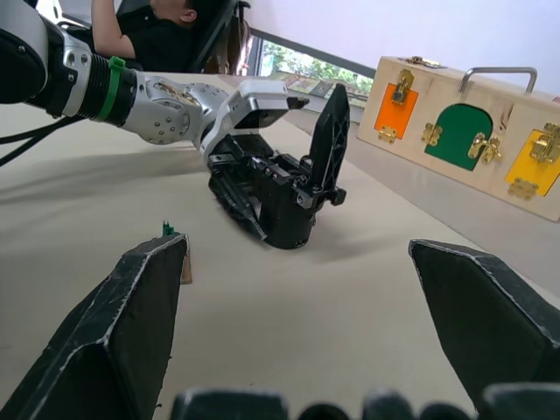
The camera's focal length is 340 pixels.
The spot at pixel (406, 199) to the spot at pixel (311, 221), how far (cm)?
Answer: 17.5 cm
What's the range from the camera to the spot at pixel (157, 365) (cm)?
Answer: 7.7 cm
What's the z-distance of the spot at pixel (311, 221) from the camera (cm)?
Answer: 28.1 cm
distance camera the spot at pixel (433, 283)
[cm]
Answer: 9.4 cm
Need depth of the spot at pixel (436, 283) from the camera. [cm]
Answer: 9.2 cm
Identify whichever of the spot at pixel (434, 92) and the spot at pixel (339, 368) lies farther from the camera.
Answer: the spot at pixel (434, 92)
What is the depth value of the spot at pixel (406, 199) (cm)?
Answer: 40.4 cm
